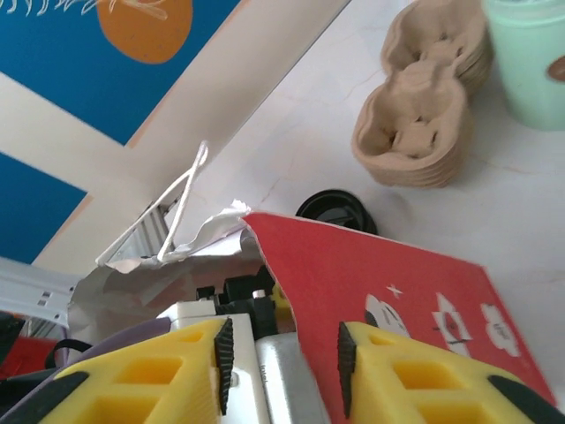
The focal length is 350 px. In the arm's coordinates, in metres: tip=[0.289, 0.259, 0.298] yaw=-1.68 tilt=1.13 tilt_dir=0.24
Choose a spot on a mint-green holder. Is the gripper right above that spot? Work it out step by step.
Mint-green holder: pixel (526, 26)
Going straight down, the gripper lands at: (476, 396)
Gap right in the image ~ 0.119 m
Gap up in the image ~ 0.236 m
Image right, in the arm's axes = (cos(yaw), sin(yaw)) = (cos(-1.68), sin(-1.68)) = (-0.109, -0.994)
Image up, in the arm's axes = (-sin(yaw), cos(yaw)) = (0.994, -0.109)
Move = gap right * image right + gap up * image up = 0.119 * (-0.109, -0.994) + 0.236 * (0.994, -0.109) = (0.222, -0.144) m
Target = tip + move = (0.289, 0.259) + (0.222, -0.144) = (0.511, 0.115) m
Distance to move = sqrt(0.222**2 + (-0.144)**2) = 0.265 m
Lined up (within 0.02 m)? 0.265 >= 0.02, so no
